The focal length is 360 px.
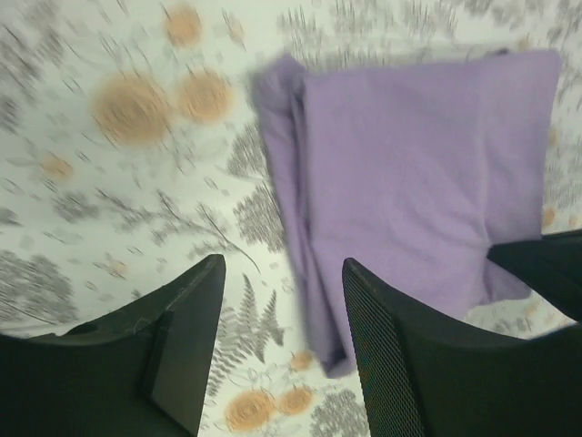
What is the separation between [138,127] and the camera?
20.1cm

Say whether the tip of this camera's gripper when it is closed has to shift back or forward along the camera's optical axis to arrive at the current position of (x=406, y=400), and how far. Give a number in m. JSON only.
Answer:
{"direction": "back", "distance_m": 0.080}

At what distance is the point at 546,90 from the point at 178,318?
32.6 centimetres

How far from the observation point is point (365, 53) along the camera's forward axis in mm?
238

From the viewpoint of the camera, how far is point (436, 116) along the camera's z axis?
0.25m

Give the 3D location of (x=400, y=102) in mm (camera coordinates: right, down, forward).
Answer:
(80, -82, 243)

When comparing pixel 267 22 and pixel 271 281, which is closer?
pixel 267 22

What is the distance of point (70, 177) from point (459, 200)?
27.4cm

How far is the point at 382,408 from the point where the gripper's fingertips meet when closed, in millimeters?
74

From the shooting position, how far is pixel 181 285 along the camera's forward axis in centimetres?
10.8

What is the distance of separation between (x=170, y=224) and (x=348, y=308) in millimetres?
135

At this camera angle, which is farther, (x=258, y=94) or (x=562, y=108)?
(x=562, y=108)

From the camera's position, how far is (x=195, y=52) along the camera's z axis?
201mm

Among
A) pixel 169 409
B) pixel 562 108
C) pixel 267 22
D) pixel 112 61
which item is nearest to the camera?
pixel 169 409

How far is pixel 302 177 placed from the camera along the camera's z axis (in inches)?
9.28

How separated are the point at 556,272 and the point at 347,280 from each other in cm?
24.5

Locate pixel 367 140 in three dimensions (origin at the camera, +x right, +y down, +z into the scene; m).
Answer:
(0.057, -0.055, 0.244)

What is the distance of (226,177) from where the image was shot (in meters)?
0.23

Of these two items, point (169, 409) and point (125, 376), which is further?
point (169, 409)

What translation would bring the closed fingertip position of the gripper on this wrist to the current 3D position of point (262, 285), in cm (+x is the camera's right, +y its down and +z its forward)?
(-1.4, 2.8, 10.8)

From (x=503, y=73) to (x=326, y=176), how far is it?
0.509 feet

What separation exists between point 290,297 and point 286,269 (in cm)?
2.4

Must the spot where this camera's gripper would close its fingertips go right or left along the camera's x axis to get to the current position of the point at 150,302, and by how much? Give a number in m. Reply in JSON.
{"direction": "left", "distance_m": 0.034}

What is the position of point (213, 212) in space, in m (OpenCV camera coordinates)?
(-0.045, -0.006, 0.230)

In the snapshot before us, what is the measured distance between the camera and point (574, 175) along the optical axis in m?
0.35

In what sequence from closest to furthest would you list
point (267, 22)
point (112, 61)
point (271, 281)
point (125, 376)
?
point (125, 376) < point (112, 61) < point (267, 22) < point (271, 281)

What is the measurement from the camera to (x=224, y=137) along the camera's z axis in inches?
8.64
